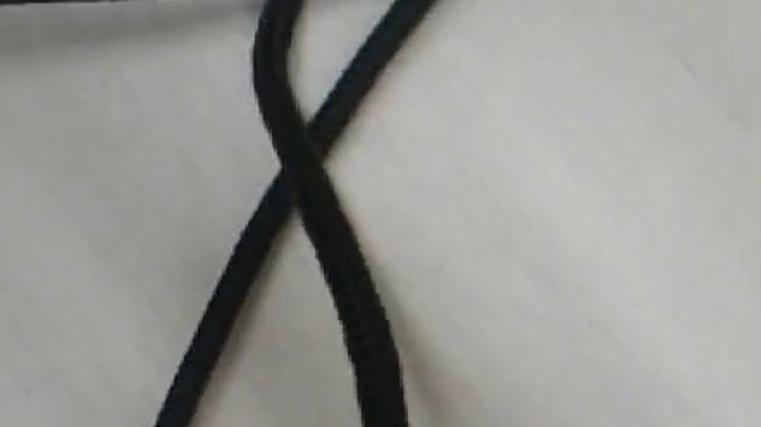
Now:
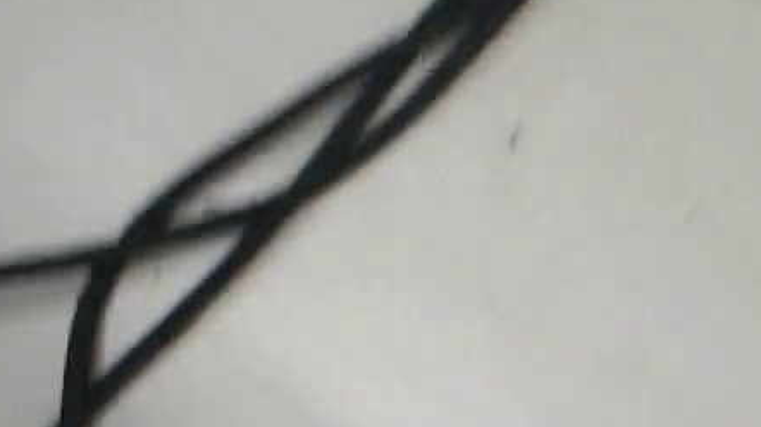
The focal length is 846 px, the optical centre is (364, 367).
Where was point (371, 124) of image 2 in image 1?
out of view
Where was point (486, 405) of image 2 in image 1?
[671, 217]
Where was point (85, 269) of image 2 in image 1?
out of view
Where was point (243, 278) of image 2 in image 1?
out of view
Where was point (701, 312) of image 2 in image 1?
out of view
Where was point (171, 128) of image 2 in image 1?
out of view
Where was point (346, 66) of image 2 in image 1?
out of view
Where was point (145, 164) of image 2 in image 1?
out of view
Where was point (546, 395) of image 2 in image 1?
out of view
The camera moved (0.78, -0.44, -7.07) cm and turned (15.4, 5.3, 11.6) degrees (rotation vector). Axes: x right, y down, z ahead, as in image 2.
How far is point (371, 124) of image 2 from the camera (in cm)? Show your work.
Match in image 1: out of view, so can't triangulate
Estimated depth ≈ 26.4 cm
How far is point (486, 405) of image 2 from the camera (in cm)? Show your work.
Match in image 1: (671, 217)
Lens distortion: small
Without the rotation = (671, 217) rotated by (-15.4, -5.3, -11.6) degrees = (568, 397)
Shift in x = 568 - 486 = 82 px
Pixels from centre = 568 - 364 = 204 px
Depth = (focal length × move right - pixels from centre × move ahead) / shift = (846 × 0.78 - 204 × (-7.07)) / 82 = (659.88 - (-1442.28)) / 82 = 2102.16 / 82 = 25.6 cm
